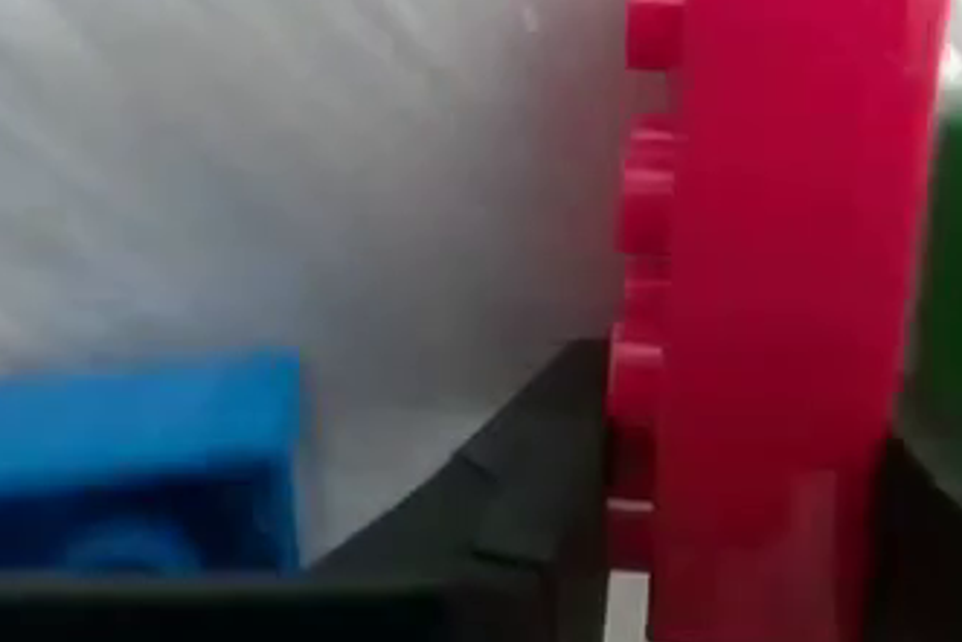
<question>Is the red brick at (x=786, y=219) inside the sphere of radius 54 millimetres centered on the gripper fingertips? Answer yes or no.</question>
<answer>yes</answer>
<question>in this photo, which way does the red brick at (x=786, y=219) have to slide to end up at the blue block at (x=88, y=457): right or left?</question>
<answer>left</answer>
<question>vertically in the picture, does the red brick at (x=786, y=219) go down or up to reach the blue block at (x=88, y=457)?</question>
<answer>down</answer>
